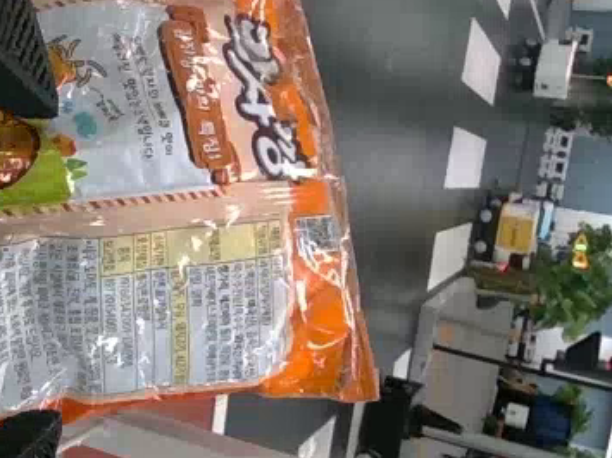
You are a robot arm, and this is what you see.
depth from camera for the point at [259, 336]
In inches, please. ~8.7 in.
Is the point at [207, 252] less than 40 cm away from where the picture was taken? Yes.
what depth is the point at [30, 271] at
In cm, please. ~18.8 cm.
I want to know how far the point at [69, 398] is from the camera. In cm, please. ~20.8 cm.
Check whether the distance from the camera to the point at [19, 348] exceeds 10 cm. Yes.
